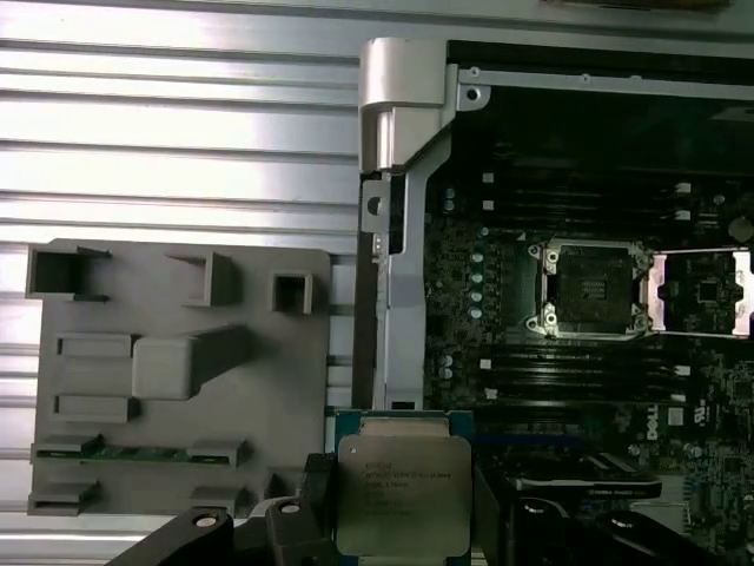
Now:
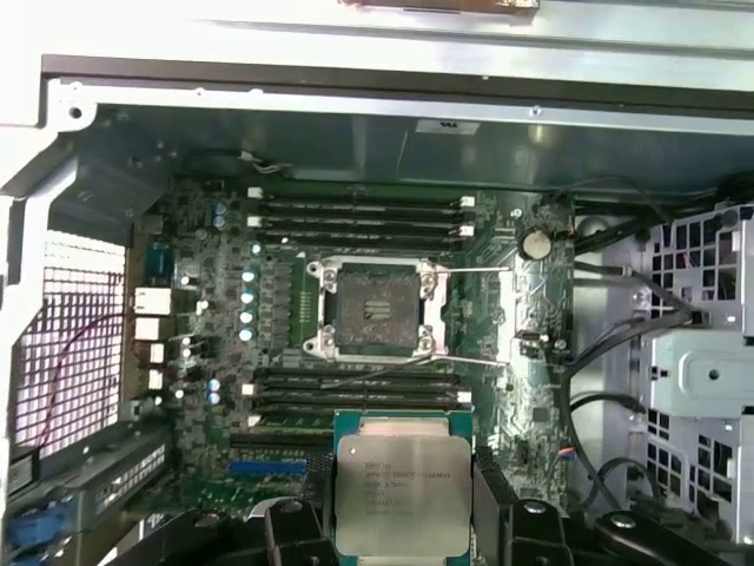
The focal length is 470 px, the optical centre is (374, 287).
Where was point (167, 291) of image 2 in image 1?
hidden
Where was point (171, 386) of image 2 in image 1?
hidden
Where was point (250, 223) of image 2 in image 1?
[485, 207]
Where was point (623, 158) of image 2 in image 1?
out of view
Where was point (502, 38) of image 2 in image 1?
[691, 34]
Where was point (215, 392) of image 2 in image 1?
[448, 367]
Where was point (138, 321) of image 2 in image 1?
hidden
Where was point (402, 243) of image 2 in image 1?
[613, 227]
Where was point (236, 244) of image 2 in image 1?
[460, 227]
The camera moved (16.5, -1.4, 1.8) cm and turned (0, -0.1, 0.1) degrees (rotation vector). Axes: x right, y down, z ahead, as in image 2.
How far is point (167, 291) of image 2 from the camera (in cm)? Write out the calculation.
Same point in image 1: hidden, so can't triangulate
Estimated depth ≈ 30.5 cm
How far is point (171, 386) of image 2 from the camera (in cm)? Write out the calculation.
Same point in image 1: hidden, so can't triangulate
Estimated depth ≈ 32.8 cm
